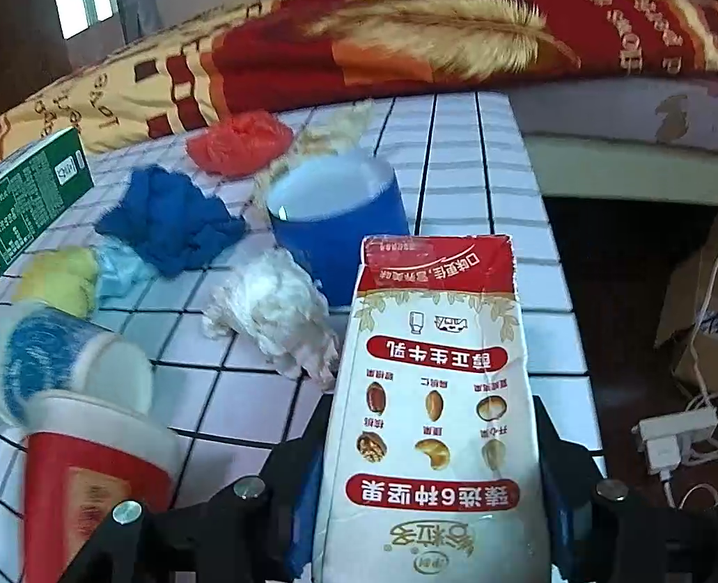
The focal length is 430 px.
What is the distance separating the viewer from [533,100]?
46.4cm

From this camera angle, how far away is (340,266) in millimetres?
207

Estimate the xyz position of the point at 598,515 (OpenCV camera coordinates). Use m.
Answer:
(0.045, 0.044, 0.065)

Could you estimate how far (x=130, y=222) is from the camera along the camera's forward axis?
0.836 ft

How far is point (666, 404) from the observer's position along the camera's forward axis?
1.804 feet

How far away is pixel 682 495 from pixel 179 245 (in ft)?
2.245

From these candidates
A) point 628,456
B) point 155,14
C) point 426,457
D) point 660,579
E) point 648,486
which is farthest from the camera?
point 155,14

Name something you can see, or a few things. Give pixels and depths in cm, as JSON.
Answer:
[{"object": "red-and-white milk carton", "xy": [434, 428], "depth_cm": 9.4}]

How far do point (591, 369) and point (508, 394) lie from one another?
65.3 cm

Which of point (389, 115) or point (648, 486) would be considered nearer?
point (389, 115)

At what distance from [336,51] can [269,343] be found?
1.326 ft

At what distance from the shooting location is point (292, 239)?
0.204 m

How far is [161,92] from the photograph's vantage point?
51.0 cm

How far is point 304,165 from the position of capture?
0.787 ft

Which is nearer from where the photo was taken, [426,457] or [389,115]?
[426,457]

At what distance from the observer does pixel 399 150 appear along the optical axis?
34.7cm

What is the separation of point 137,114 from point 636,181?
74.4 centimetres

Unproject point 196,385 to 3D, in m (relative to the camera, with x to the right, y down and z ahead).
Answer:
(-0.083, 0.047, 0.203)
